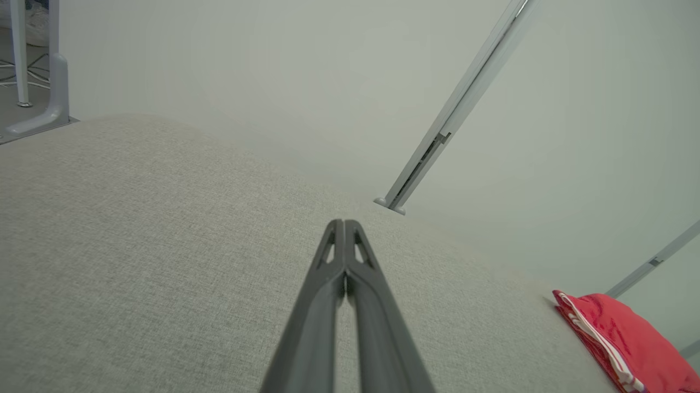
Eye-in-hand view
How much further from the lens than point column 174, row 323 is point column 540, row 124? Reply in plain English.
Estimated 21.5 inches.
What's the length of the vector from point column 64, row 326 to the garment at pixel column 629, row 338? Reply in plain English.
Estimated: 25.5 inches.
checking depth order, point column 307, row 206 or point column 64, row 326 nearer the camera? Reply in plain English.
Should be point column 64, row 326.
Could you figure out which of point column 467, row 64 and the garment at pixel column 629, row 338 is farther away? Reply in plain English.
It would be point column 467, row 64.
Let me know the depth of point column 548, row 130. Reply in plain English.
The camera is 28.5 inches from point column 548, row 130.
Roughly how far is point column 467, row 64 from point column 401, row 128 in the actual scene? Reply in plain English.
8.6 inches or so.
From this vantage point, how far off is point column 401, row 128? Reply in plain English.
It's roughly 28.6 inches from the lens.
